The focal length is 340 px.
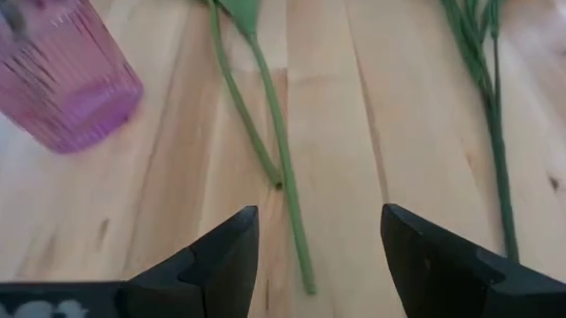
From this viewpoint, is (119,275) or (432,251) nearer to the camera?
(432,251)

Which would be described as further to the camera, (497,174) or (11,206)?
(11,206)

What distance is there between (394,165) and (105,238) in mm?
147

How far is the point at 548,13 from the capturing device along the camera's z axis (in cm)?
21.0

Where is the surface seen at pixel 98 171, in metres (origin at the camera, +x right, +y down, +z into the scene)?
(-0.103, 0.007, 0.191)

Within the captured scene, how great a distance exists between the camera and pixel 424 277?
7.7cm

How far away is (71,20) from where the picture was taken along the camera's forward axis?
17.2cm

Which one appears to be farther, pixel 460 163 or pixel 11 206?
pixel 11 206

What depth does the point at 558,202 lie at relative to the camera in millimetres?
142

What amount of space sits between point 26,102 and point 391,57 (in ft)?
0.67

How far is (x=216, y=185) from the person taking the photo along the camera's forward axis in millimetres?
174

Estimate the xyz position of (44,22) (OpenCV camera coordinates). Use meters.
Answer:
(-0.116, -0.067, 0.166)

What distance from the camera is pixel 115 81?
201 millimetres

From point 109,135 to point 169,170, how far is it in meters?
0.05

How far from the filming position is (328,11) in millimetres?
245

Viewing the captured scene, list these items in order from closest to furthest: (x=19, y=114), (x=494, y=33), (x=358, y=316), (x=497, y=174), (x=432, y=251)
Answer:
(x=432, y=251), (x=358, y=316), (x=497, y=174), (x=19, y=114), (x=494, y=33)

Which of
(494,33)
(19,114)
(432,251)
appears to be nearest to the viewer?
(432,251)

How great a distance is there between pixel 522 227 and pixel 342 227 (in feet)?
0.25

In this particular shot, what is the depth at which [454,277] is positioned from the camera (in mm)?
66

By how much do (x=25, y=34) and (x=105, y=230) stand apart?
0.10 m

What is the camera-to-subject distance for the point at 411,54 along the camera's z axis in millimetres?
207

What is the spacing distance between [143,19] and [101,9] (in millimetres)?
51

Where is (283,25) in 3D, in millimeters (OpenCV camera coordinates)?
(1, -97, 244)
